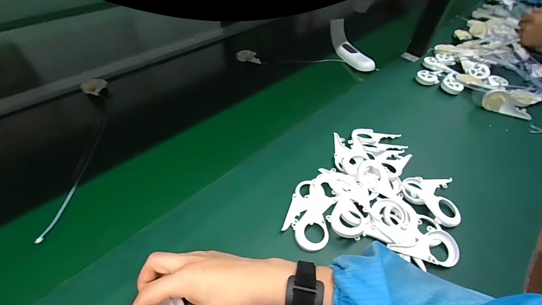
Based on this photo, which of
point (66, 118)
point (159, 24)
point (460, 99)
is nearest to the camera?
point (460, 99)

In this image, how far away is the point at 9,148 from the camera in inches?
49.83

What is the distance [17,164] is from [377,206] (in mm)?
1752

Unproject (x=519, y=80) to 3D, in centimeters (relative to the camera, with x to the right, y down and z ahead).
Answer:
(56.7, -16.5, 56.3)

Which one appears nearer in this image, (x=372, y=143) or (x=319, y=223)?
(x=319, y=223)

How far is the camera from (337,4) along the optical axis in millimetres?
966

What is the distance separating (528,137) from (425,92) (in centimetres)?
21.4

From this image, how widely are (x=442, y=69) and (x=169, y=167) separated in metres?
0.682

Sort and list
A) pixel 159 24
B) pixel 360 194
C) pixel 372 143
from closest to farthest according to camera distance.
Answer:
pixel 360 194 < pixel 372 143 < pixel 159 24

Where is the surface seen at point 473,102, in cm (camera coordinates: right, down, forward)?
(44.6, -11.0, 54.4)

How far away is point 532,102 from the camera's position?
0.536 metres

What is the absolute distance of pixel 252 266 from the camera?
0.262m

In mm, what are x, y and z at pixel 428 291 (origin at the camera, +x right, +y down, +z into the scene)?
(151, 133, 235)

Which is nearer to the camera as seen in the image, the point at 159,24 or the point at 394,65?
the point at 394,65

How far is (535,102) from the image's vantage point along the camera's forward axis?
20.96 inches

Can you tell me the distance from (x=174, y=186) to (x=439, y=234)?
0.443 meters

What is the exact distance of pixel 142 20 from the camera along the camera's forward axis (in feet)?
3.037

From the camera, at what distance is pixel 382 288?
22.9cm

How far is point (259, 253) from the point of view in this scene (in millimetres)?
327

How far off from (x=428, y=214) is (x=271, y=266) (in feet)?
0.827

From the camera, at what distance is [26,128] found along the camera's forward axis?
4.092 feet

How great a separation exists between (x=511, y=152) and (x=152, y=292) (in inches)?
26.30

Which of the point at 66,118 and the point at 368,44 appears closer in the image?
the point at 368,44
